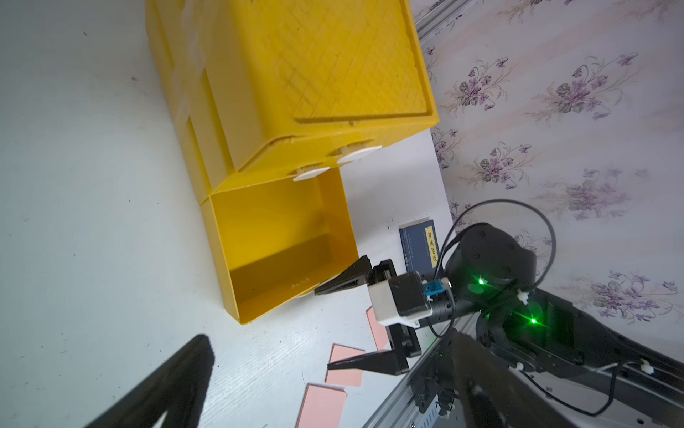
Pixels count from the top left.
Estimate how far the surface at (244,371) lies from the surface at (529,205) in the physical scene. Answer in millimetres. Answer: Roughly 747 millimetres.
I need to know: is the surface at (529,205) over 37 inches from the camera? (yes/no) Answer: No
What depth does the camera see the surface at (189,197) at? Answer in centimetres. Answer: Looks like 29.2 centimetres.
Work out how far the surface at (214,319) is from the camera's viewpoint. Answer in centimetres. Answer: 29.1 centimetres from the camera.
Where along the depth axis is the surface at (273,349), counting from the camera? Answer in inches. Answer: Somewhere near 13.0 inches.
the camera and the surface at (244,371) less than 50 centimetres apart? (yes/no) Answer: Yes
